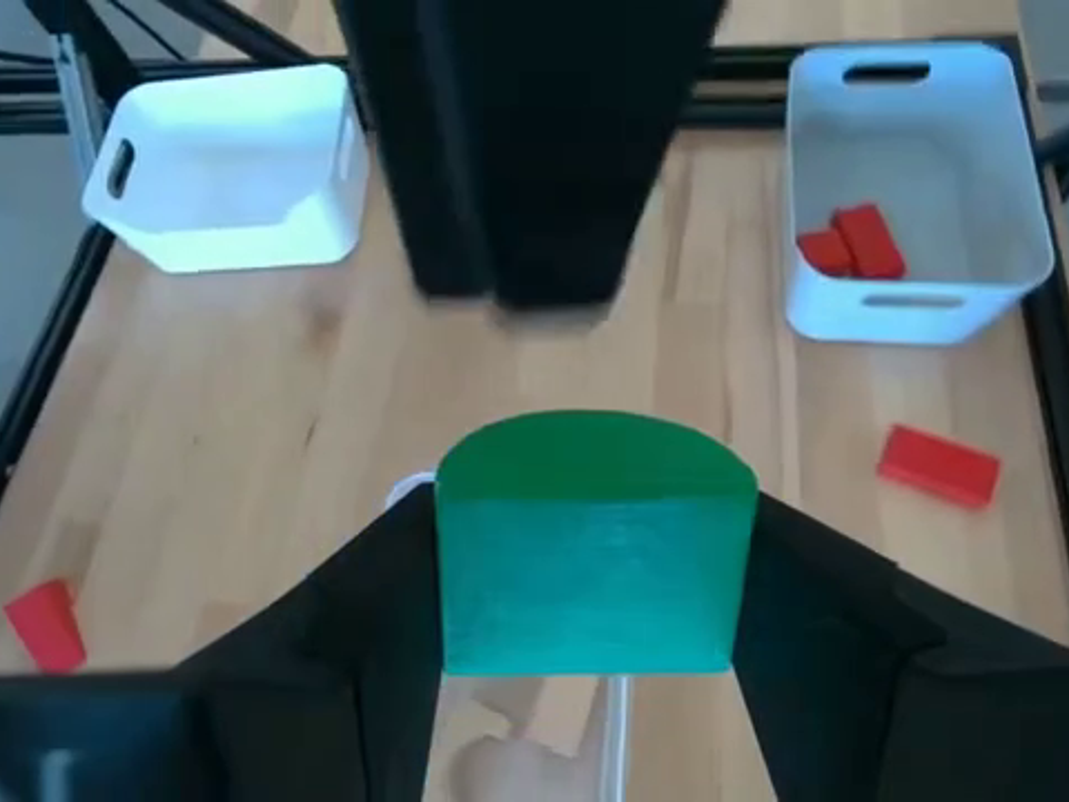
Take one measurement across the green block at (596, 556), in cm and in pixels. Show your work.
True size ≈ 3.6 cm
Edges: (596, 413), (596, 671)
Apparent size = 671 - 413 = 258 px
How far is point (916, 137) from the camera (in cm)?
53.7
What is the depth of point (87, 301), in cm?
60.8
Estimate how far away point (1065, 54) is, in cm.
156.2
